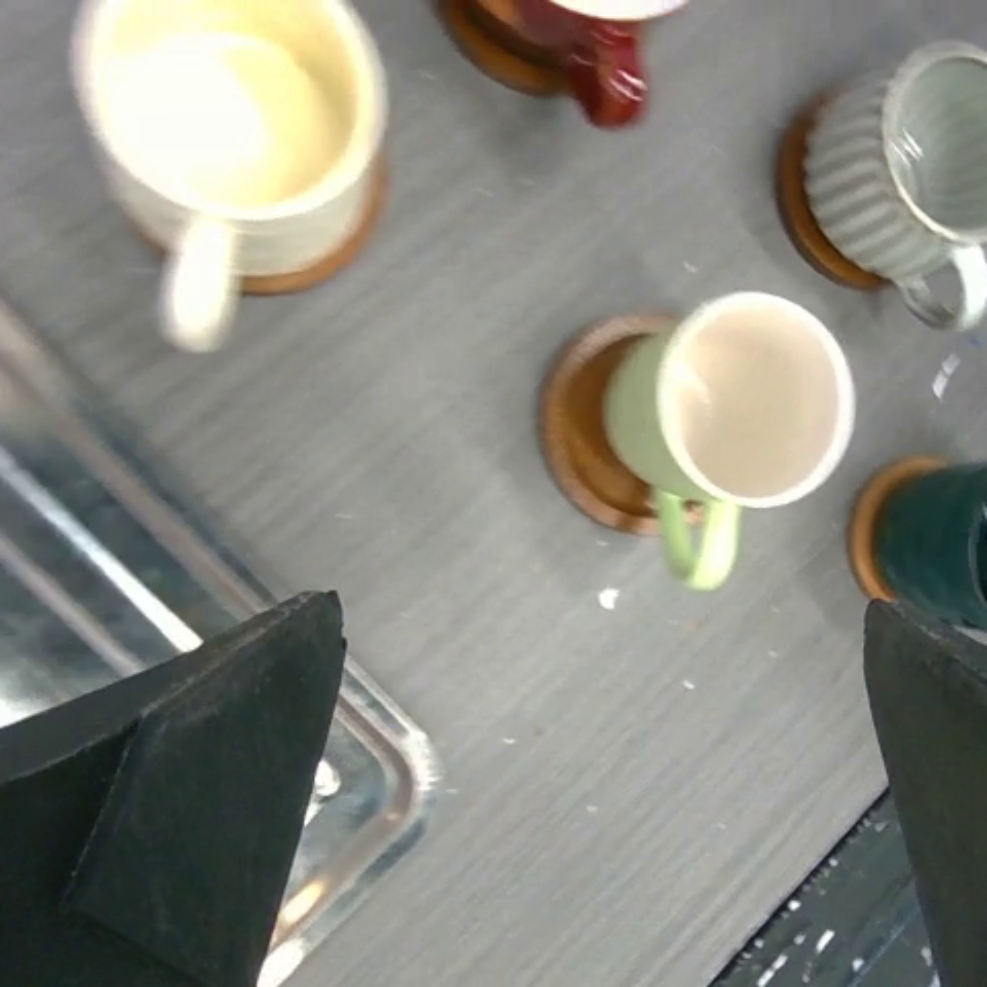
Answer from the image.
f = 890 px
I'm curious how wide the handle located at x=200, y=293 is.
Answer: 2.4 centimeters
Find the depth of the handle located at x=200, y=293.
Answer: 30.5 centimeters
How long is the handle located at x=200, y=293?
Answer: 4.7 centimeters
